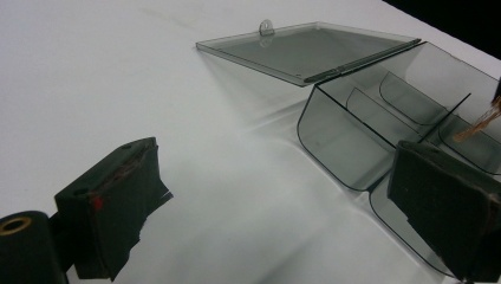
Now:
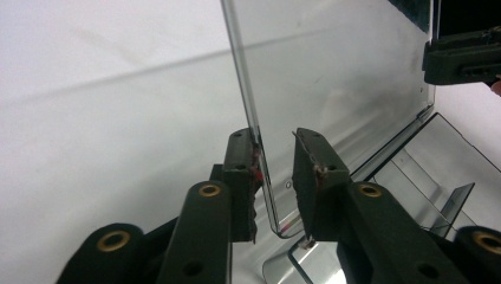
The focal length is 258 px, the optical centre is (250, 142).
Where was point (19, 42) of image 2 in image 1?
[105, 14]
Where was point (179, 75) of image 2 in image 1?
[216, 34]
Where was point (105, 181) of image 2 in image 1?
[173, 85]
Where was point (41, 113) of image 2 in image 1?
[125, 48]
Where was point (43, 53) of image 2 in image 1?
[121, 20]
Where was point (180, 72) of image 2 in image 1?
[217, 33]
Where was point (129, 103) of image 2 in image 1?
[183, 47]
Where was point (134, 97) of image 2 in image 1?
[186, 44]
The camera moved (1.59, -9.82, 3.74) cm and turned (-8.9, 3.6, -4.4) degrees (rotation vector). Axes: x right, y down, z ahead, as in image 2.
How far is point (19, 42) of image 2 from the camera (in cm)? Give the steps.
Same point in image 1: (105, 14)
Lens distortion: small
Corrected for the turn = (105, 14) rotated by (8.9, -3.6, 4.4) degrees = (80, -61)
Shift in y = -61 − 42 = -103 px
Pixels from centre = -61 − 142 = -203 px
Depth = (focal length × move down − pixels from centre × move ahead) ÷ shift = (258 × (-9.82) − (-203) × 3.74) ÷ (-103) = (-2533.56 − (-759.22)) ÷ (-103) = -1774.34 ÷ (-103) = 17.2 cm
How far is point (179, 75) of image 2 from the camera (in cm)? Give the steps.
Same point in image 1: (216, 34)
Lens distortion: small
Corrected for the turn = (216, 34) rotated by (8.9, -3.6, 4.4) degrees = (207, -21)
Shift in y = -21 − 75 = -96 px
Pixels from centre = -21 − 142 = -163 px
Depth = (focal length × move down − pixels from centre × move ahead) ÷ shift = (258 × (-9.82) − (-163) × 3.74) ÷ (-96) = (-2533.56 − (-609.62)) ÷ (-96) = -1923.94 ÷ (-96) = 20.0 cm
